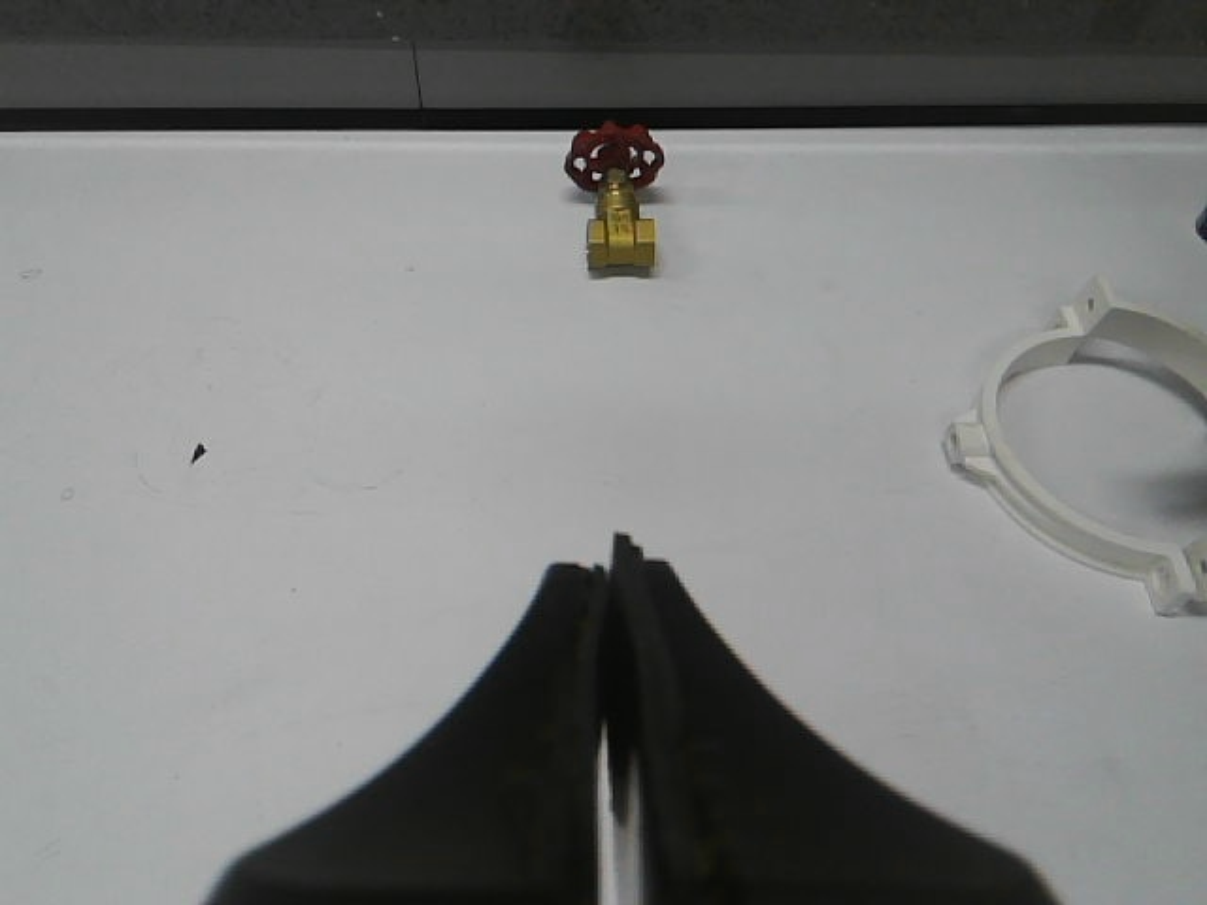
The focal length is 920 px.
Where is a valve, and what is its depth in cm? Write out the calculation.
Pixel: (613, 159)
Endpoints: (613, 123), (613, 264)
Apparent size = 264 - 123 = 141 px
True size ≈ 7.3 cm
Distance = focal length · true size / apparent size = 920 · 7.3 / 141 = 47.6 cm
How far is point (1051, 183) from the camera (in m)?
0.521
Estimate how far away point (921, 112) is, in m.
0.554
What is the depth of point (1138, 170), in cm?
53.0
